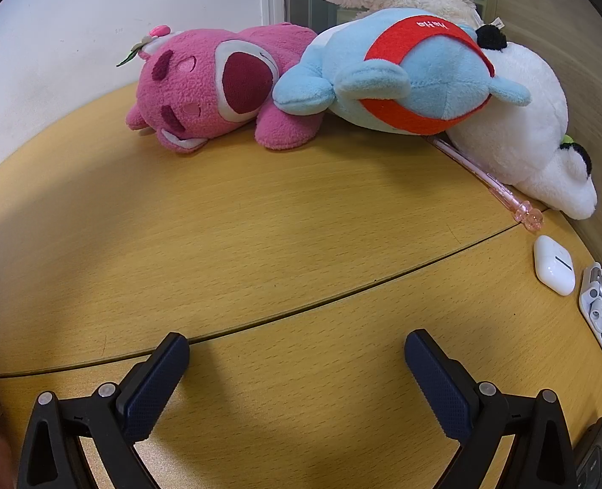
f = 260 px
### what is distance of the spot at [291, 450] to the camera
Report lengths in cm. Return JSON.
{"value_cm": 8.0}

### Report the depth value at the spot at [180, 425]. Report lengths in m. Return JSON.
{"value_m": 0.084}

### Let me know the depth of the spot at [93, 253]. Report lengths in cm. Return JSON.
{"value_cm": 13.9}

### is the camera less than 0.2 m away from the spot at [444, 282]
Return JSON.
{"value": true}

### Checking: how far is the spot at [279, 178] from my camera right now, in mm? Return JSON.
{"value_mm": 180}

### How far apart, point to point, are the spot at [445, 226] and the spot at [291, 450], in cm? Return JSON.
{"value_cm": 15.7}

